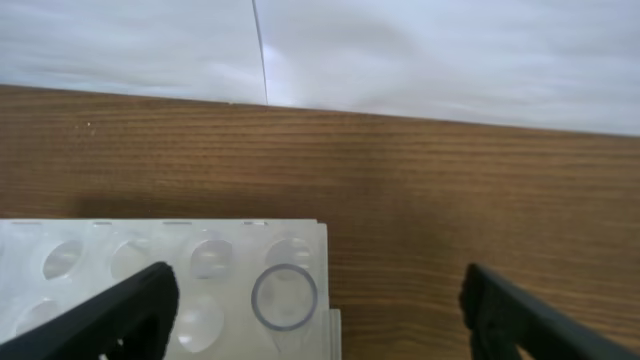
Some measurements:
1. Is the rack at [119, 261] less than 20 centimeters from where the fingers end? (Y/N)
Y
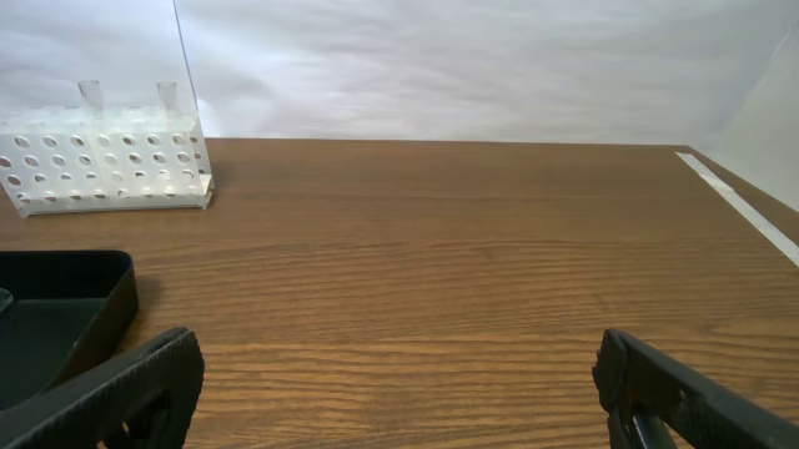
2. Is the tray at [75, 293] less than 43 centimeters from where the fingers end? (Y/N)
Y
